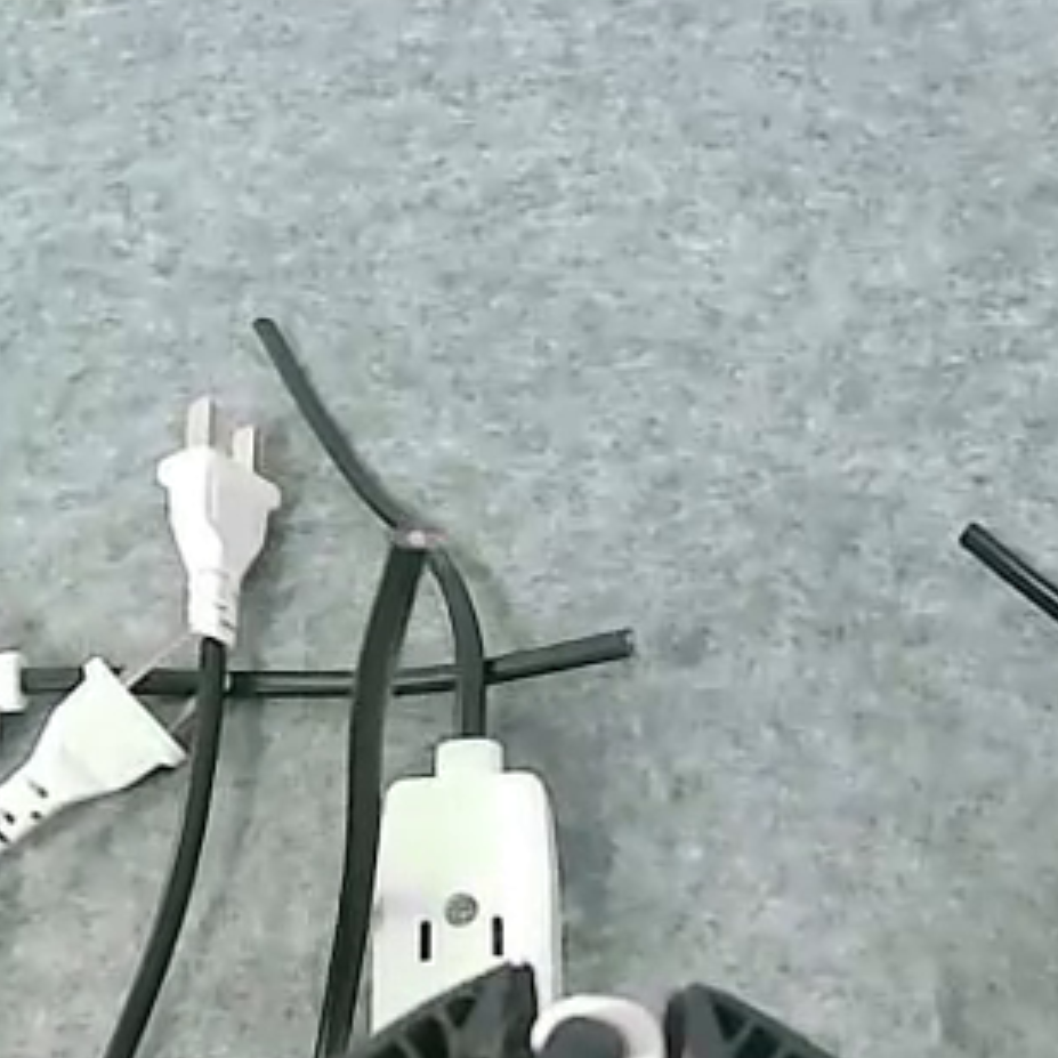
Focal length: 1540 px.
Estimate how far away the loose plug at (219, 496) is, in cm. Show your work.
Actual span: about 4.0 cm
Opposite edges: (200, 398), (239, 593)
Span in the image = sqrt((239 - 200)^2 + (593 - 398)^2) = 199 px
Distance from the camera = focal length * actual span / span in the image = 1540 * 4.0 / 199 = 31.0 cm
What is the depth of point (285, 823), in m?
0.29
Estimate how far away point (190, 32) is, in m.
0.39
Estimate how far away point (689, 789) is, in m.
0.28
